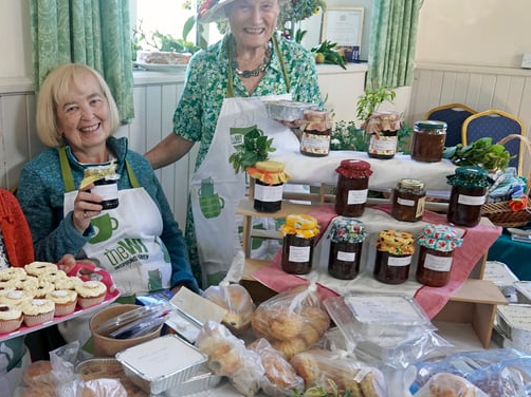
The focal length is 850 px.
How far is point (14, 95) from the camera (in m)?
2.146
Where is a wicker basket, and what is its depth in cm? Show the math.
Position in the image: (504, 206)
Edge pixels: (505, 226), (516, 134)
Apparent size = sqrt((516 - 505)^2 + (226 - 134)^2) = 93 px
Physical size: about 25.9 cm
Depth = focal length * physical size / apparent size = 850 * 25.9 / 93 = 236.7 cm
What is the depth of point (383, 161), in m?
1.745
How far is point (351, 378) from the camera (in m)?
1.456
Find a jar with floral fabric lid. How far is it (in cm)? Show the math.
Position in the image: (436, 254)
Edge pixels: (428, 285), (442, 226)
Apparent size = sqrt((442 - 428)^2 + (285 - 226)^2) = 61 px
Physical size: about 11.8 cm
Depth = focal length * physical size / apparent size = 850 * 11.8 / 61 = 164.4 cm
